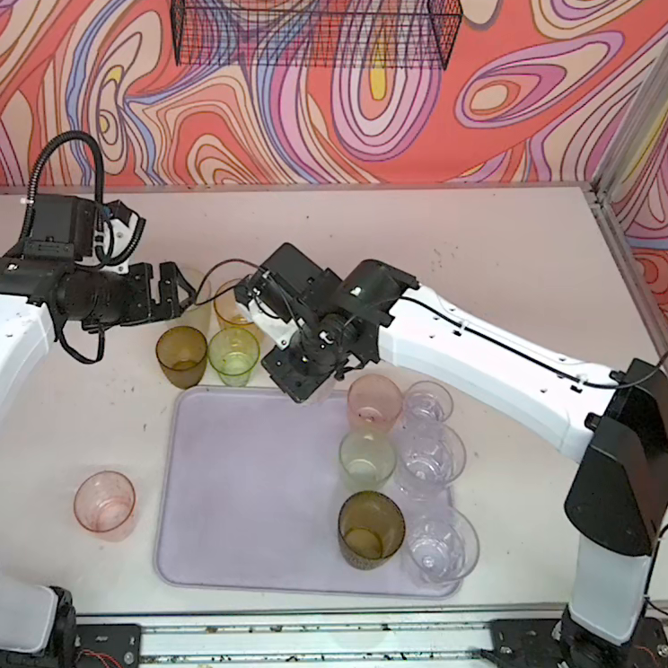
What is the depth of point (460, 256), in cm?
113.7
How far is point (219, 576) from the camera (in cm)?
80.7
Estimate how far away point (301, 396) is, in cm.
72.3
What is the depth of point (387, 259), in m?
1.125
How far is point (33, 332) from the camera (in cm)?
55.2
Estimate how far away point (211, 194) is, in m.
1.263
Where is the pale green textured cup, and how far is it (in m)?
(366, 459), 0.895 m
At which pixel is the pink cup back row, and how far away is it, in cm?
(374, 400), 92.3 cm
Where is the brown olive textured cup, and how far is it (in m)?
(370, 526), 0.834 m
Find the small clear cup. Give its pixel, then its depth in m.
(432, 401), 0.908 m
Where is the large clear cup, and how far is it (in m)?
(443, 546), 0.823 m
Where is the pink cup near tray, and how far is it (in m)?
(106, 502), 0.862 m
